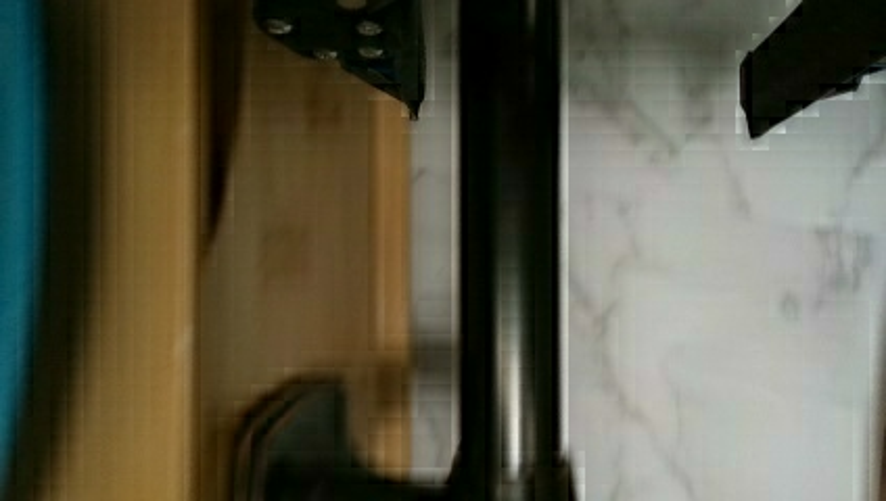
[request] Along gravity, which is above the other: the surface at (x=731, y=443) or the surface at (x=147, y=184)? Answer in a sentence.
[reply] The one that's higher is the surface at (x=147, y=184).
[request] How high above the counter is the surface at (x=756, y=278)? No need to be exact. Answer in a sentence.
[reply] The surface at (x=756, y=278) is 0 millimeters above the counter.
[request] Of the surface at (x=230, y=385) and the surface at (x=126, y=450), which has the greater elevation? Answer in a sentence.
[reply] Of the surface at (x=230, y=385) and the surface at (x=126, y=450), the surface at (x=126, y=450) is higher.
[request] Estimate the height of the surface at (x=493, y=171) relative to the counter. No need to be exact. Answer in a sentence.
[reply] Measured up from the counter, the surface at (x=493, y=171) is at 91 millimeters.
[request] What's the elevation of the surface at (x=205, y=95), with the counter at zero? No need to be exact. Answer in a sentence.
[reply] Relative to the counter, the height of the surface at (x=205, y=95) is 121 millimeters.
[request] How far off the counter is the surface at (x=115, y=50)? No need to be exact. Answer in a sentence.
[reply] Measured up from the counter, the surface at (x=115, y=50) is at 131 millimeters.
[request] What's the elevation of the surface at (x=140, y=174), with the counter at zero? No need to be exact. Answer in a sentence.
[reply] Measured up from the counter, the surface at (x=140, y=174) is at 130 millimeters.
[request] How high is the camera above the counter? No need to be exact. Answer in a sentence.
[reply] The lens's height over the counter is 217 millimeters.
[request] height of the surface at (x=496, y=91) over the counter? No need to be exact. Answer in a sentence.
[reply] Relative to the counter, the height of the surface at (x=496, y=91) is 91 millimeters.
